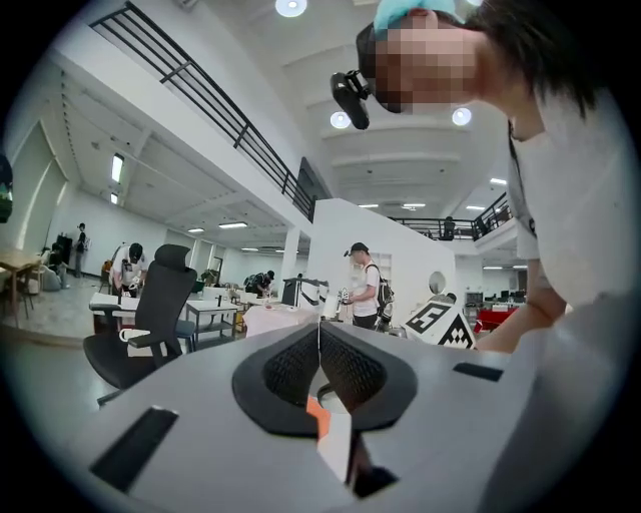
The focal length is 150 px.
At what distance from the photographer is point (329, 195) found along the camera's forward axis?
6037mm

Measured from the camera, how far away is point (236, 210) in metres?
3.313

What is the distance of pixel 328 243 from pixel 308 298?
1.757 metres

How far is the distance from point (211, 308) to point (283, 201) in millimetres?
2292

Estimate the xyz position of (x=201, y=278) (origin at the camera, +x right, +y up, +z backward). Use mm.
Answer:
(-4269, -891, -4664)

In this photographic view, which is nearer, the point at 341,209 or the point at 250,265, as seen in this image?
the point at 341,209

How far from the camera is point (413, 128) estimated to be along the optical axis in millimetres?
3226

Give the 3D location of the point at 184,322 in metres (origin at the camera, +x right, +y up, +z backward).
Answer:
(-1.236, -0.633, -1.047)

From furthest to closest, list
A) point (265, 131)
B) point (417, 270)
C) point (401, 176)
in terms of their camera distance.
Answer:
point (401, 176) → point (417, 270) → point (265, 131)

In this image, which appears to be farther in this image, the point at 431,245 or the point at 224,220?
the point at 224,220

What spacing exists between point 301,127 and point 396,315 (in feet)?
17.219

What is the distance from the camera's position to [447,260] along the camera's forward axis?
287.9 cm

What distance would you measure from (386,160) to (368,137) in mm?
1089

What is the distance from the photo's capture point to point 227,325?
1924mm

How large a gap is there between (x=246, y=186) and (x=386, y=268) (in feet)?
10.370

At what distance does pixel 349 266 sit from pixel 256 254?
13.068 ft

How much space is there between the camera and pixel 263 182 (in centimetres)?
236.6

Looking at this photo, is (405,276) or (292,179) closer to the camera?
(405,276)

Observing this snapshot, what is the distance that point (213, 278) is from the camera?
4.894 m

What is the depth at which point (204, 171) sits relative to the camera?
1.904 metres

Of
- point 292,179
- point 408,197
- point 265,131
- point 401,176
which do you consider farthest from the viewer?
point 408,197

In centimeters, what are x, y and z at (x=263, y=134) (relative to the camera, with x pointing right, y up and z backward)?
(-110.8, 239.8, -247.6)

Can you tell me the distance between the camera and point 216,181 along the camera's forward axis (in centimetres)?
218.4
